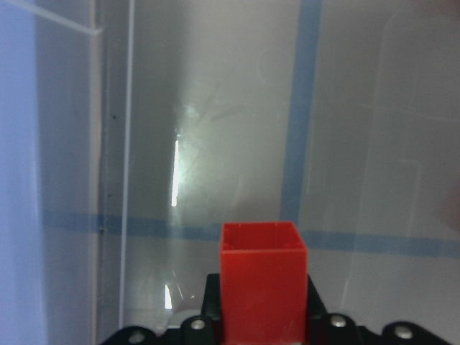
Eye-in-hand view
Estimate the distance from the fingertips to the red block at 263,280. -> About 3.8 centimeters straight-line.
